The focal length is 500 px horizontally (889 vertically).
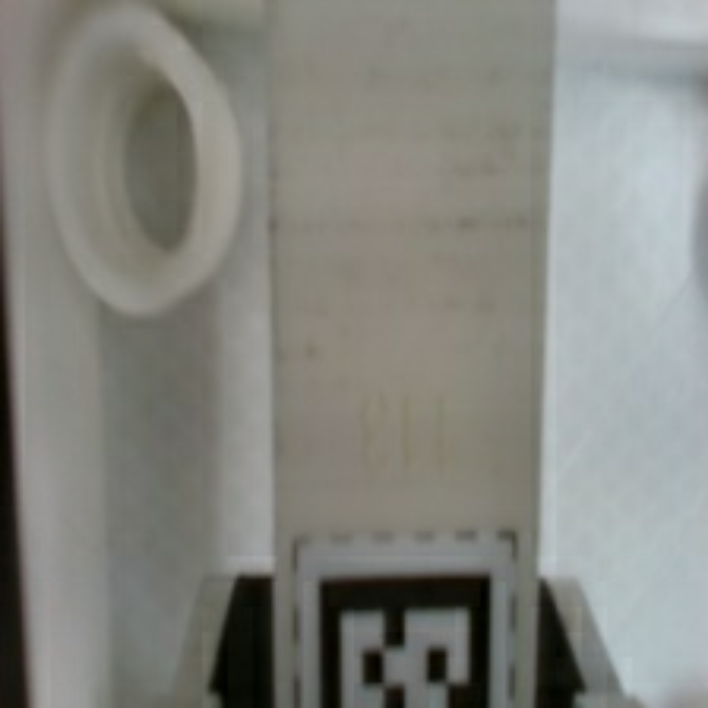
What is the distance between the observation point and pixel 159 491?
0.459 feet

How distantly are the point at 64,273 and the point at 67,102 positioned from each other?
0.083ft

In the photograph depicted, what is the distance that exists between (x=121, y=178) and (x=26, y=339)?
0.036 m

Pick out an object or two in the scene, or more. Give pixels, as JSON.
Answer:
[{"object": "leg", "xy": [396, 349]}]

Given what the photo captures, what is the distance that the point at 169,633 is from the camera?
143 millimetres

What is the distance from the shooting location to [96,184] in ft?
0.431

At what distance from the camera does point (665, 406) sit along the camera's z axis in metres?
0.142

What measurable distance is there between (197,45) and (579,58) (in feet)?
0.328

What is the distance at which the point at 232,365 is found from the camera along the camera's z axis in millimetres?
138

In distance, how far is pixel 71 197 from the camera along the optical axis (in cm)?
12.9

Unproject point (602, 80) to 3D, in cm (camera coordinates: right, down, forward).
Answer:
(6.4, -4.0, 13.3)

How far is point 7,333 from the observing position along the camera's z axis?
13.5cm

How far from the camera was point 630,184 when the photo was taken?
0.446 ft

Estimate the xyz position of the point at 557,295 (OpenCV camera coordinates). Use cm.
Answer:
(5.5, -0.8, 13.8)
